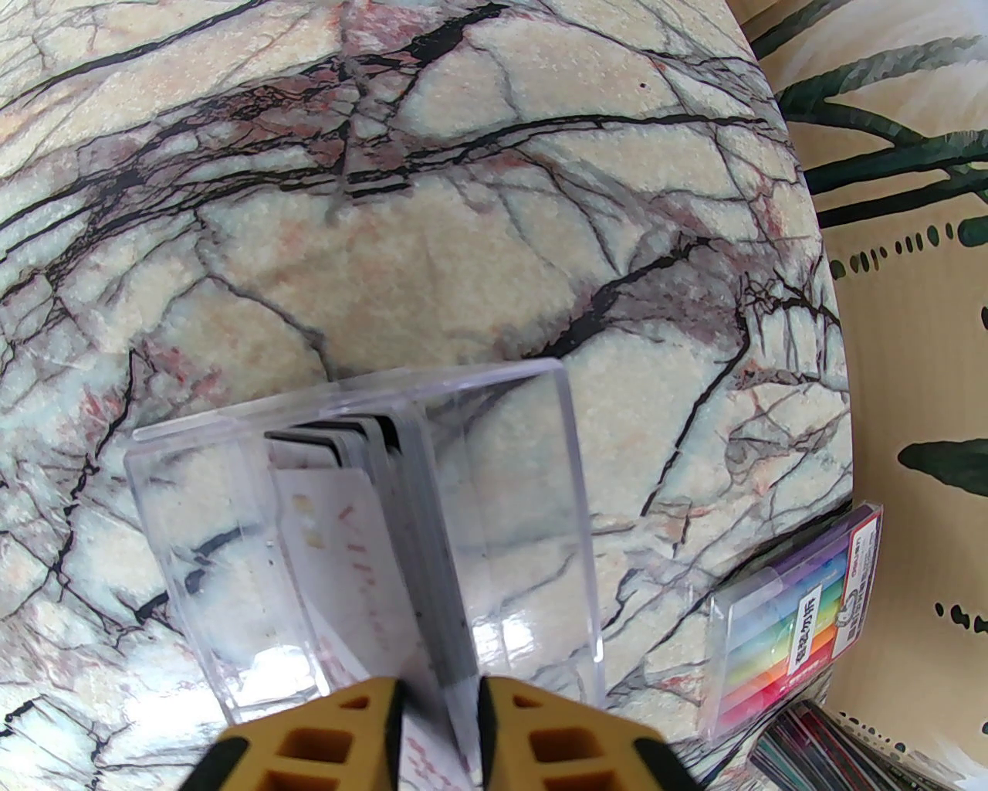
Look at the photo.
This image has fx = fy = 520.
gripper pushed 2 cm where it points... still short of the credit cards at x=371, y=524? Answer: no
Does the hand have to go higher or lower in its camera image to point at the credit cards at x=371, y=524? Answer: Up from the camera's view.
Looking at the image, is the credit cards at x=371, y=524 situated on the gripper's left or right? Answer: Left, that's it.
